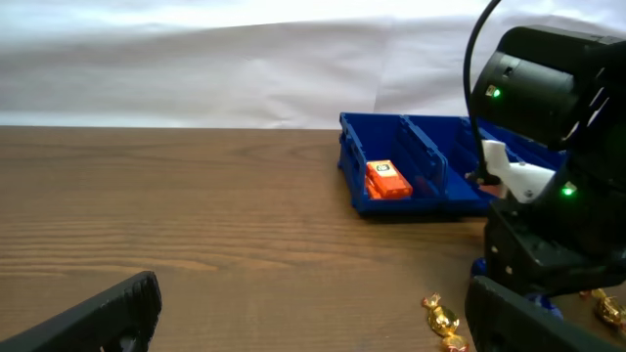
the gold candy at (442,318) approach depth from the fingertips: 12.7 cm.
in-plane offset from the gripper's centerline to the gold candy at (442,318): 11.1 cm right; 15.8 cm down.
the blue tray at (424,143) left/right of gripper: Right.
fingers to the orange candy at (387,186) forward along the gripper's pointing direction: 27.4 cm.
the orange candy at (387,186) offset from gripper (L/R): 8.1 cm right.
